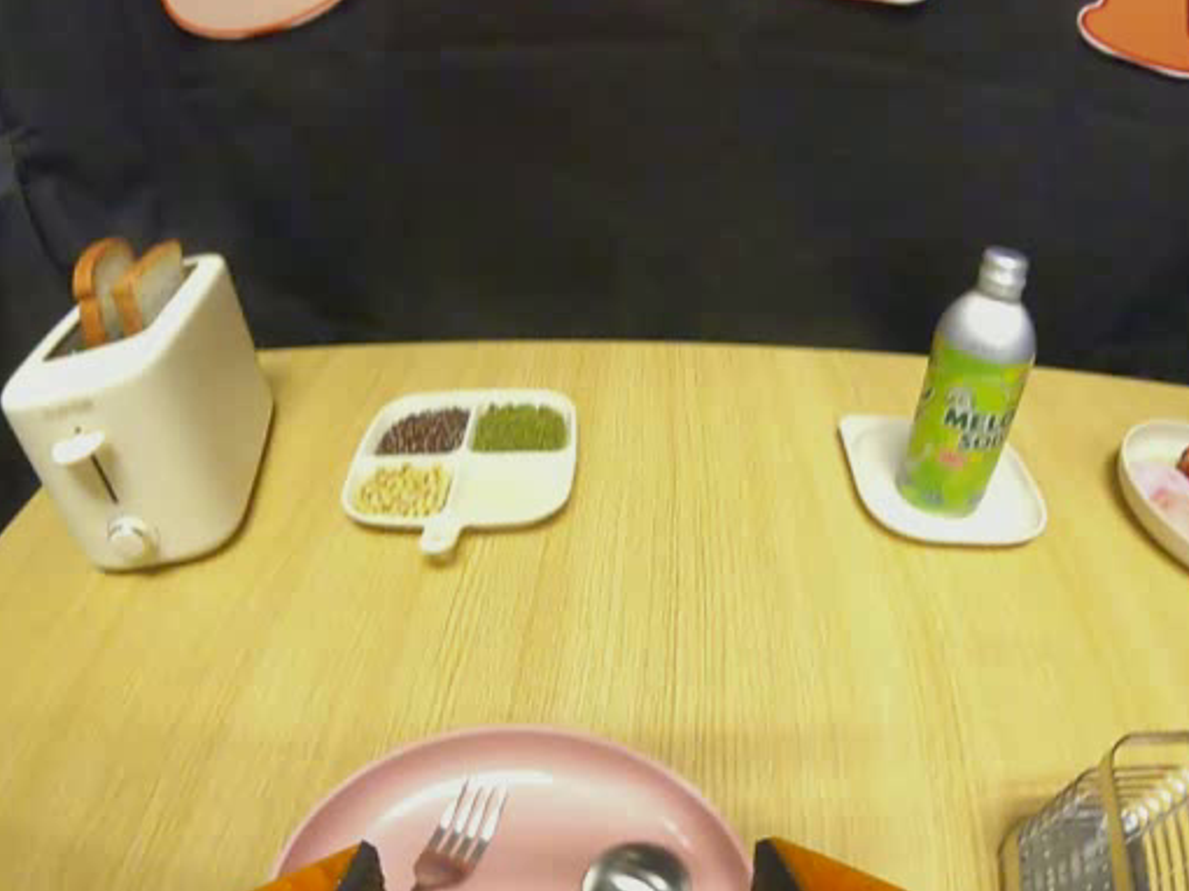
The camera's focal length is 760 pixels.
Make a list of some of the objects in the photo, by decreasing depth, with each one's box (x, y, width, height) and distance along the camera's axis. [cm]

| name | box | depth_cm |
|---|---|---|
| white divided dish | [340, 387, 241, 170] | 52.1 |
| white divided dish | [839, 415, 208, 131] | 47.7 |
| bread slice | [72, 236, 61, 112] | 42.8 |
| white toaster | [0, 254, 273, 317] | 41.9 |
| green bottle | [898, 247, 137, 268] | 39.1 |

